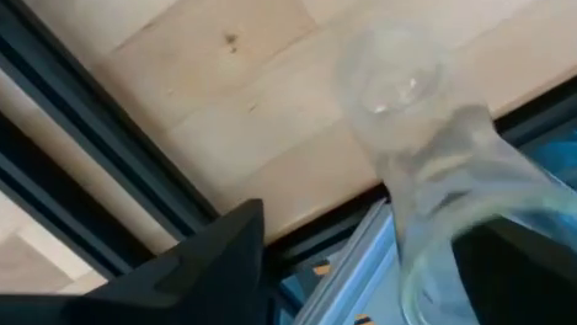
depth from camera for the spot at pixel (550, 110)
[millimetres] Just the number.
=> 204
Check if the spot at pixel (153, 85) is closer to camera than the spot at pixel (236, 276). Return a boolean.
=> False
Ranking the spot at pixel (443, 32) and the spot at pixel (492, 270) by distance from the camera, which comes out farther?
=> spot at pixel (443, 32)
